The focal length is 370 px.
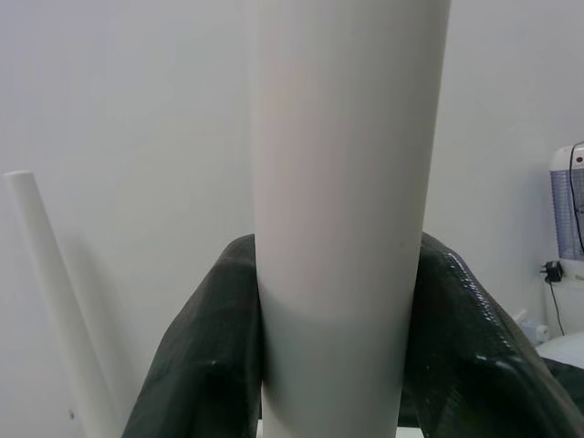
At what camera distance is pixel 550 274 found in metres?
0.884

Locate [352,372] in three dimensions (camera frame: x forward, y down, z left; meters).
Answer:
(0.067, 0.028, -0.010)

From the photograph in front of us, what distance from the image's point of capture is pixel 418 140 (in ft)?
0.194

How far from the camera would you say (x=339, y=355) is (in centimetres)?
6.5

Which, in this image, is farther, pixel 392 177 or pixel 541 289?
pixel 541 289

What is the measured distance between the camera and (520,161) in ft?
2.752

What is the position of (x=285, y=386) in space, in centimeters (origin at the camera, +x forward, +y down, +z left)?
(7.1, 3.2, 0.2)

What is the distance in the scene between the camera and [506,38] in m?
0.783

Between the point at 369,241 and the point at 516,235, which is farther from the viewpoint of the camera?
the point at 516,235

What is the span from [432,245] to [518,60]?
933mm

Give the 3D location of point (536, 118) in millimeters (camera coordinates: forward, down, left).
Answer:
(846, -231, -553)

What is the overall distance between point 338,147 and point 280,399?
5.1cm

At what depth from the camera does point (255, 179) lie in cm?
6.6

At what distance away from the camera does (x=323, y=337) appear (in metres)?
0.064

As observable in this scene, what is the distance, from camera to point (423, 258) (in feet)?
0.234

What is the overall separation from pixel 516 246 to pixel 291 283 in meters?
0.939

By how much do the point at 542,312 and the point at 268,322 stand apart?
41.46 inches

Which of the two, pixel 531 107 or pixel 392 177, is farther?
pixel 531 107

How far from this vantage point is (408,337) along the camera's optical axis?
72 mm

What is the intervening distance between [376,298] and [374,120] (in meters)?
0.029

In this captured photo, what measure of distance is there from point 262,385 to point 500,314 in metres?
0.046
